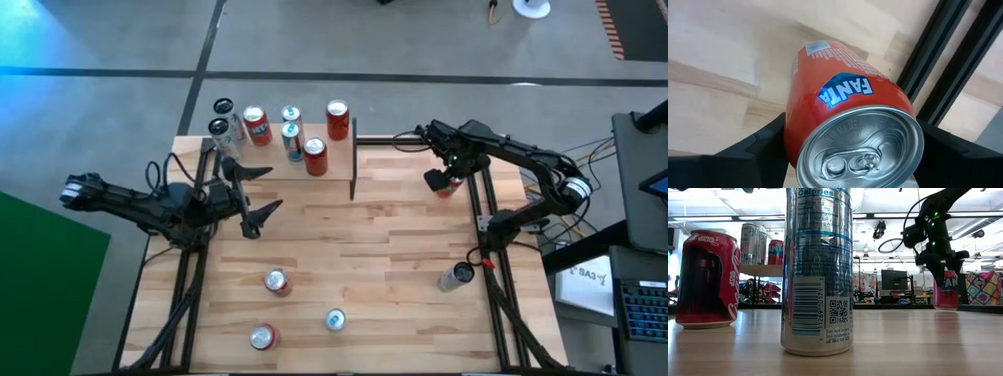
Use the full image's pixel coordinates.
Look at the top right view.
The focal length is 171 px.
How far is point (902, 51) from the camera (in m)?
0.193
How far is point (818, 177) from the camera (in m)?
0.072
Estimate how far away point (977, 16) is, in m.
0.189
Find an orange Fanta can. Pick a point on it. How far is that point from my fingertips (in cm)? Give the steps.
Where the fingertips would meet: at (851, 121), depth ≈ 10.9 cm
Orange Fanta can: at (848, 130), depth ≈ 6.6 cm
Forward = object depth - fingertip depth = 6.6 - 10.9 = -4.3 cm
Right of the fingertips ≈ -0.5 cm
Down from the fingertips ≈ -0.4 cm
Distance = sqrt(forward^2 + right^2 + down^2) = sqrt((-4.3)^2 + (-0.5)^2 + (-0.4)^2) = 4.3 cm
